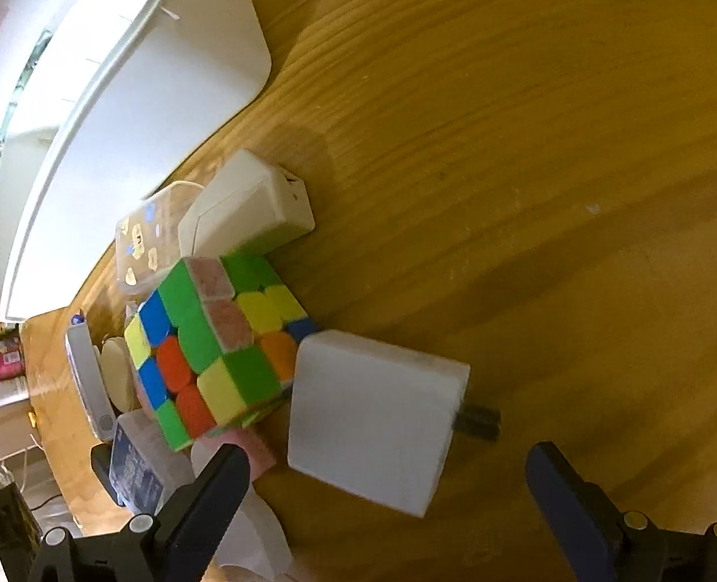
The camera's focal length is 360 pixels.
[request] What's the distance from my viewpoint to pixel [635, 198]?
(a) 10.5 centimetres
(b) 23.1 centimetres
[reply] a
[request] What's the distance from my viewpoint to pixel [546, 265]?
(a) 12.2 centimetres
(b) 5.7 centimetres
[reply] a
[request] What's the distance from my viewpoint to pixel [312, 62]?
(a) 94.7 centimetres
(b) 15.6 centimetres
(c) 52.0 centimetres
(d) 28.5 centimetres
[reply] b
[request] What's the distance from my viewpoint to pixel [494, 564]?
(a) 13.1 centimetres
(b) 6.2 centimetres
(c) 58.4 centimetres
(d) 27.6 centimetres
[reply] a
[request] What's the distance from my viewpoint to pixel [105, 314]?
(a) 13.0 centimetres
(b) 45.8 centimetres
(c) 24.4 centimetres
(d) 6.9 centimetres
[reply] c
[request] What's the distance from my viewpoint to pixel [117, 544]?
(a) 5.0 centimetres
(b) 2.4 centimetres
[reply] a
